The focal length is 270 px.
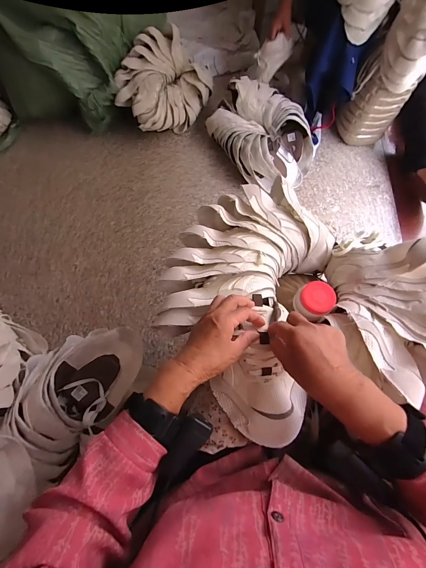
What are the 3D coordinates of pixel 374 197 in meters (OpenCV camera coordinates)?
(0.624, -0.334, 1.060)

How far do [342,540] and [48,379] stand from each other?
54.5cm

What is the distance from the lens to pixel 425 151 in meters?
1.001

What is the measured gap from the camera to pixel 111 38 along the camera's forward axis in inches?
38.49

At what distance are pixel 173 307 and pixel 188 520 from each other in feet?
0.829

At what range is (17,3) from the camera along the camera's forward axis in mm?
864

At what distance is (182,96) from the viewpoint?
1102 millimetres

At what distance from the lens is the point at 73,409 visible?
1.977ft

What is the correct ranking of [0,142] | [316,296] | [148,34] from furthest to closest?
[0,142], [148,34], [316,296]

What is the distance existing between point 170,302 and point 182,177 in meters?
0.811

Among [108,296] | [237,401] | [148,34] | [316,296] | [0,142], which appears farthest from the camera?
[0,142]

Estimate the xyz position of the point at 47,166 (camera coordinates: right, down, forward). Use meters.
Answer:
(-0.680, -0.483, 1.126)

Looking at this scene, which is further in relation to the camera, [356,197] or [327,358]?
[356,197]

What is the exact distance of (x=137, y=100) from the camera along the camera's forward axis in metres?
1.054

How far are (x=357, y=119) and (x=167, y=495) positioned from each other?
132.3cm

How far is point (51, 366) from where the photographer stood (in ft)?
1.902

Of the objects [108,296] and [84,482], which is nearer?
[84,482]

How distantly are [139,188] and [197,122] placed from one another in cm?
44.0

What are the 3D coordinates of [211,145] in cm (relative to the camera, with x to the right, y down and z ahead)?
(-0.7, -58.2, 115.7)

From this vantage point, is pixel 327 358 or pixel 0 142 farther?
pixel 0 142

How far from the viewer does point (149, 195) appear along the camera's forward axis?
3.492 ft

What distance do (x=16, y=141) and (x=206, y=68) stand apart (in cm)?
86.0

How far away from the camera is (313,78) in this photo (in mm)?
975
